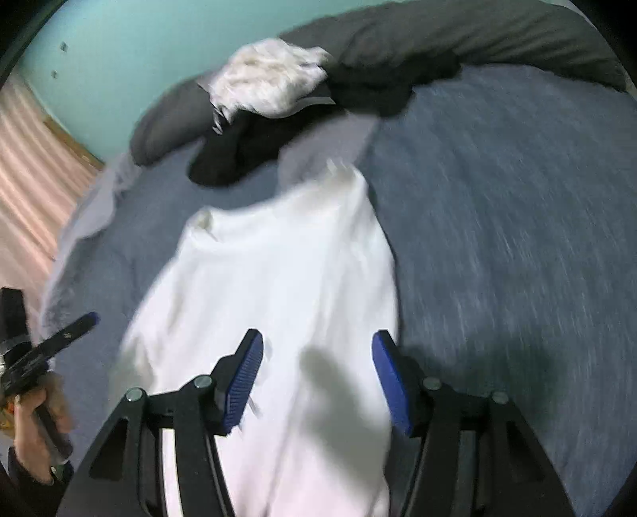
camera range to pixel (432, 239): 17.1 cm
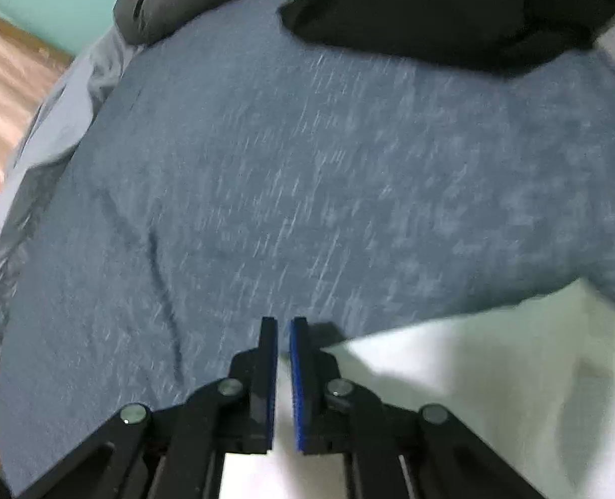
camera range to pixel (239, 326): 15.8 cm
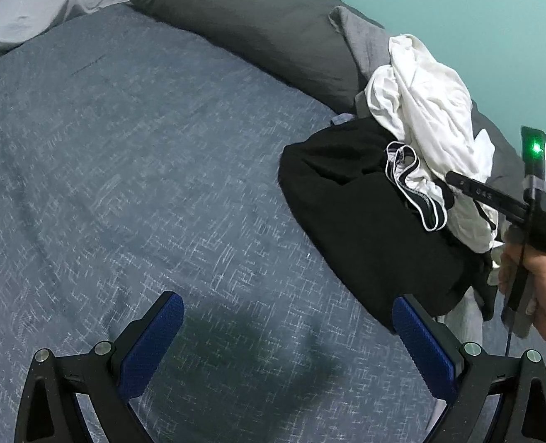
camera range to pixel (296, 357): 18.9 cm
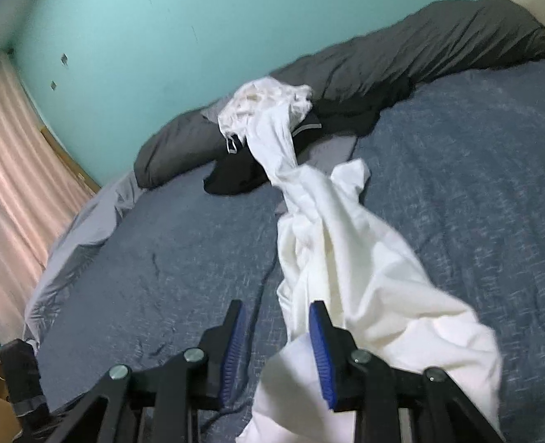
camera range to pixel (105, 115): 117.9 cm
